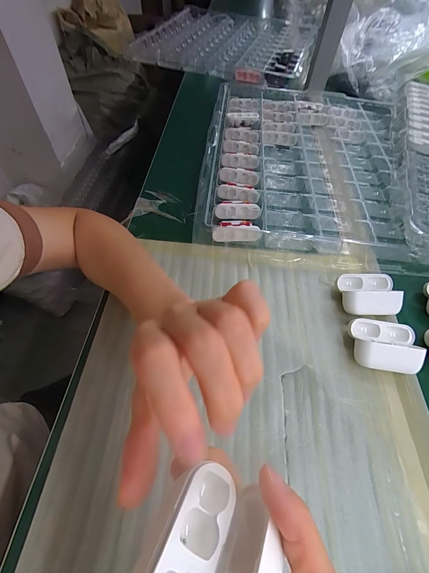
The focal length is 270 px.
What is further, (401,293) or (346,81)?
(346,81)

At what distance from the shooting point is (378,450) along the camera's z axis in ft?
0.77

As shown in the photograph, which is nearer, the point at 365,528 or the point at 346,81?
the point at 365,528

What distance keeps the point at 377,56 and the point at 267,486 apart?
0.92m

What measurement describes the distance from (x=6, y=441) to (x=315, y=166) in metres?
0.59

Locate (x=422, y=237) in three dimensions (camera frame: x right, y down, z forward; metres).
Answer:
(0.258, -0.061, 0.338)

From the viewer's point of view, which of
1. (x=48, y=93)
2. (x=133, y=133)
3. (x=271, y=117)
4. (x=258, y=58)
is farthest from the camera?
(x=133, y=133)

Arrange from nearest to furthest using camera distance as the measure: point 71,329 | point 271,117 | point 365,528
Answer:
point 365,528 < point 271,117 < point 71,329

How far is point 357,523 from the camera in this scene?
0.684 ft

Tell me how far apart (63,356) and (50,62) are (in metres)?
1.09

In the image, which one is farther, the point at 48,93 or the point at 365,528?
the point at 48,93

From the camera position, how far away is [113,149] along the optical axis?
1359mm

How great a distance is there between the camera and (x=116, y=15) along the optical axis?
4.371ft

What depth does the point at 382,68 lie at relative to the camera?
2.076 ft

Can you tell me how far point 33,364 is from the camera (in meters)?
1.16

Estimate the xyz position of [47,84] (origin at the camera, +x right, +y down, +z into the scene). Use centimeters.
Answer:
(-56.3, -67.8, 91.6)

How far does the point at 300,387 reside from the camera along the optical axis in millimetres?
262

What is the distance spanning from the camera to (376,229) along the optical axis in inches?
15.11

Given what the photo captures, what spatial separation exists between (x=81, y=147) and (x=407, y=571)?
1.45m

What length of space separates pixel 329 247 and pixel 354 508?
0.28 metres

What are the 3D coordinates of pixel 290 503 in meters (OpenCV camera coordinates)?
(0.027, 0.078, 0.097)

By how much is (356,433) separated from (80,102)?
1508 mm

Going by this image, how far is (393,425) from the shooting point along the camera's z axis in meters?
0.25
